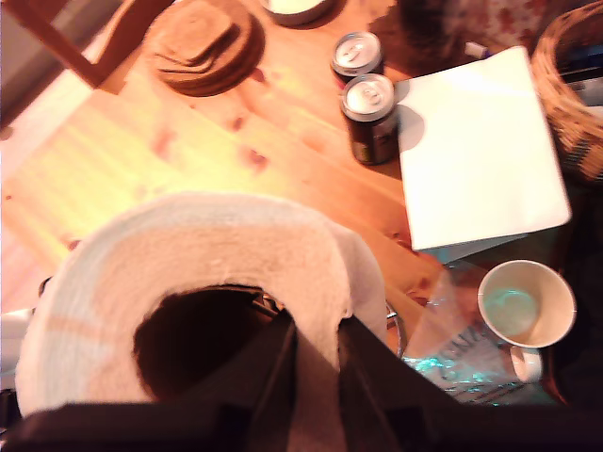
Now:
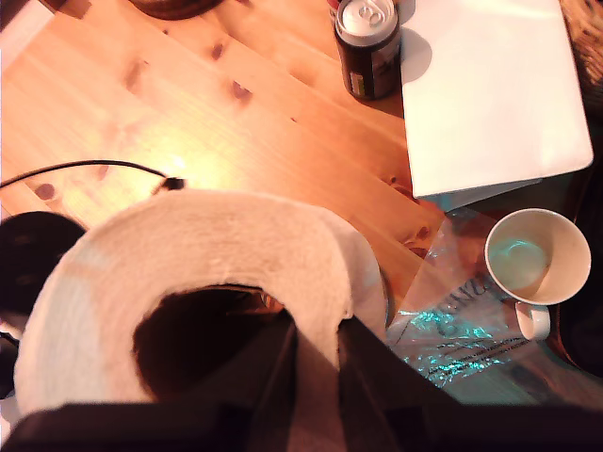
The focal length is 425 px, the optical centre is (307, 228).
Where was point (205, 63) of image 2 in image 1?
[227, 133]
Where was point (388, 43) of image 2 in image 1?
[387, 118]
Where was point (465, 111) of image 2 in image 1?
[456, 175]
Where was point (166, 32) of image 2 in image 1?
[193, 107]
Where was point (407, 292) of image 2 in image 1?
[410, 339]
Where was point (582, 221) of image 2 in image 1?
[567, 272]
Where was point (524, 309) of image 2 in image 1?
[518, 353]
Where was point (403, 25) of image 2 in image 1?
[400, 103]
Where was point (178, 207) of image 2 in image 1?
moved
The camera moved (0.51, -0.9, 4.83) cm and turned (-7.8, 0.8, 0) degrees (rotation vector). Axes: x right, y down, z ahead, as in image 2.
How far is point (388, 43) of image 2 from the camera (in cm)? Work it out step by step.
Same point in image 1: (387, 118)
Lens distortion: small
Without the rotation = (387, 118) rotated by (7.8, -0.8, 0) degrees = (384, 54)
Shift in y = 54 - 43 = 11 px
Pixels from centre = 54 - 228 = -174 px
Depth = (focal length × move down - pixels from centre × move ahead) / shift = (425 × (-0.9) - (-174) × 4.83) / 11 = (-382.5 - (-840.42)) / 11 = 457.92 / 11 = 41.6 cm
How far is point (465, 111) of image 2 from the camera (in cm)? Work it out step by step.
Same point in image 1: (456, 175)
Lens distortion: small
Without the rotation = (456, 175) rotated by (7.8, -0.8, 0) degrees = (453, 115)
Shift in x = 453 - 465 = -12 px
Pixels from centre = 453 - 307 = 146 px
Depth = (focal length × move right - pixels from centre × move ahead) / shift = (425 × 0.51 - 146 × 4.83) / (-12) = (216.75 - 705.18) / (-12) = -488.43 / (-12) = 40.7 cm
